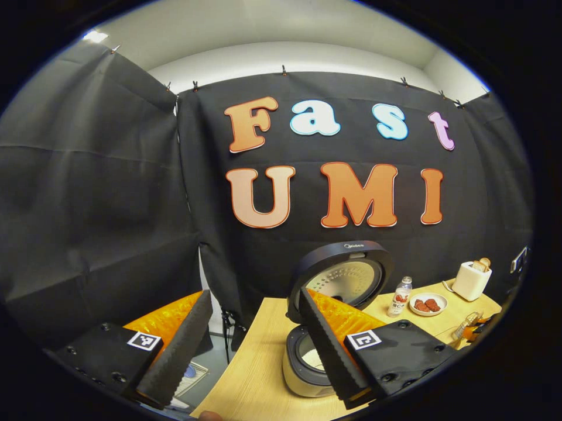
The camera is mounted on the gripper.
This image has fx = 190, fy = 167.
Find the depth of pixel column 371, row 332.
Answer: Pixel column 371, row 332 has a depth from the camera of 2.7 inches.
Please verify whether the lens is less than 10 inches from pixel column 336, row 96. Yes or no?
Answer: no
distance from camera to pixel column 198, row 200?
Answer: In this image, the depth of pixel column 198, row 200 is roughly 35.8 inches.
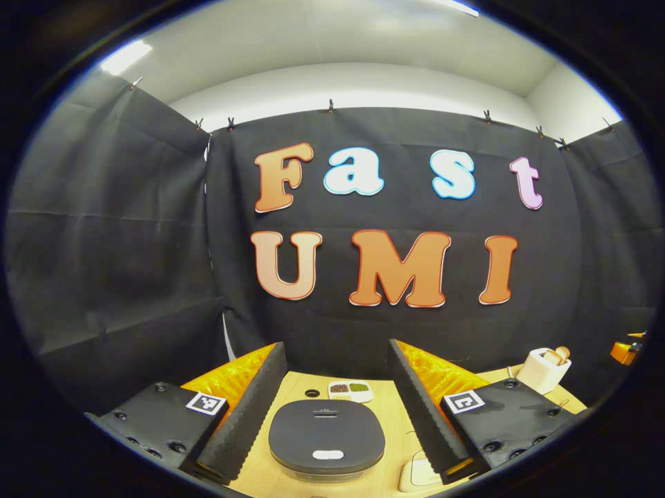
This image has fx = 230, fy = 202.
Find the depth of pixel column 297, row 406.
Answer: Pixel column 297, row 406 has a depth from the camera of 15.5 inches.
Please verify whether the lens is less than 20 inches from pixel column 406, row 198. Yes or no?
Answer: no
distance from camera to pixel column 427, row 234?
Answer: In this image, the depth of pixel column 427, row 234 is roughly 30.2 inches.
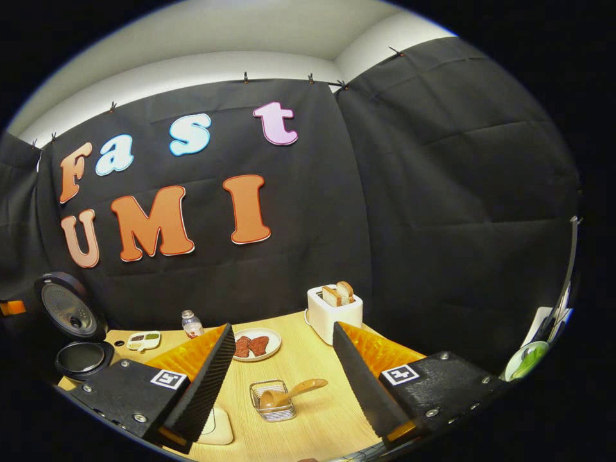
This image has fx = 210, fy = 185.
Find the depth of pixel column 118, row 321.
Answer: Pixel column 118, row 321 has a depth from the camera of 23.3 inches.
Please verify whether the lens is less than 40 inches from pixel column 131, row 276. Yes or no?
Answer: yes
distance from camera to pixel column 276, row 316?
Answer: In this image, the depth of pixel column 276, row 316 is roughly 34.1 inches.
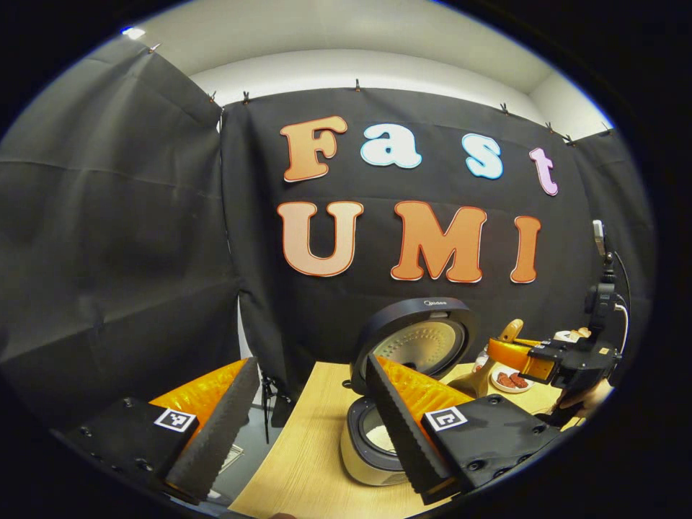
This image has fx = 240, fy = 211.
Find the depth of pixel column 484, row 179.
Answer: Pixel column 484, row 179 has a depth from the camera of 30.6 inches.
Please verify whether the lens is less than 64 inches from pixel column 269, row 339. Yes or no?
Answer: yes
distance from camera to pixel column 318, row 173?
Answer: In this image, the depth of pixel column 318, row 173 is roughly 33.0 inches.
